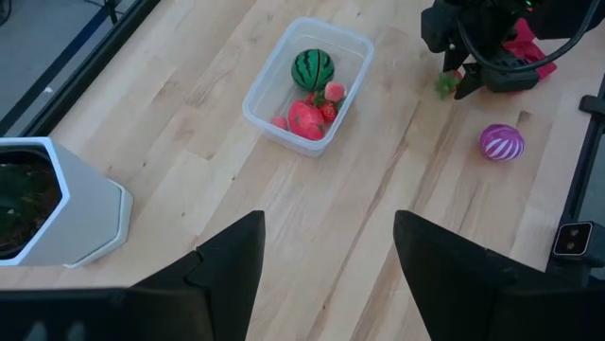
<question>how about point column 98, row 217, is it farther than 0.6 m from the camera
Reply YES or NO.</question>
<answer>NO.</answer>
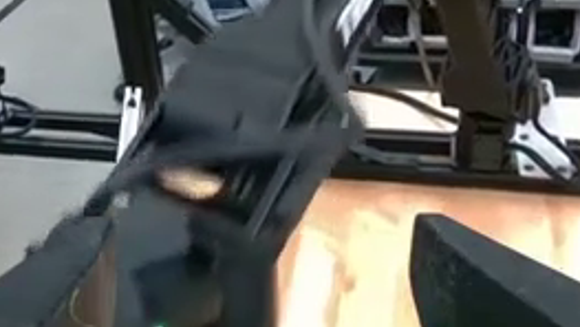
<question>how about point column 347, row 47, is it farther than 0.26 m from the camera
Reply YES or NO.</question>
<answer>YES.</answer>
